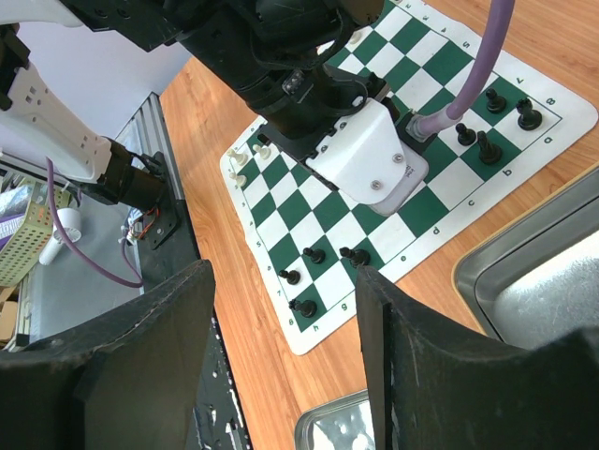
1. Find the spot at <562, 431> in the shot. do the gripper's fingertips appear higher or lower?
The gripper's fingertips are higher in the shot.
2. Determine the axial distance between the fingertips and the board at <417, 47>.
343 mm more.
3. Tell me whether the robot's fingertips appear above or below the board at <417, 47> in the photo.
The robot's fingertips appear below the board at <417, 47> in the photo.
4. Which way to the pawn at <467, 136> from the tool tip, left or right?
Looks like right.
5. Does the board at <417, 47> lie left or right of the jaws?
Easy: right.
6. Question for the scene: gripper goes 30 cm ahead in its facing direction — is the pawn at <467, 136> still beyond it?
no
